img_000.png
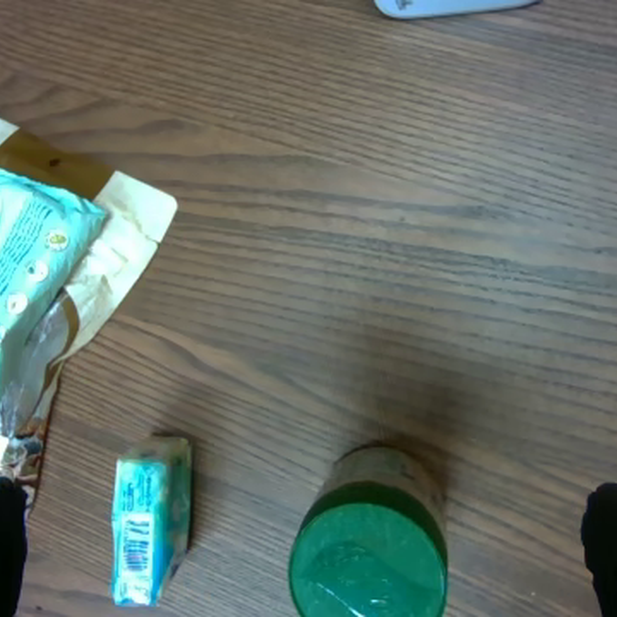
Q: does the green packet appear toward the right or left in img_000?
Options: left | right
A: left
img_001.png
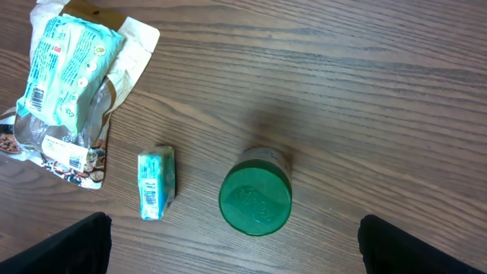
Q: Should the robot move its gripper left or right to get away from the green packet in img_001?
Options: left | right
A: right
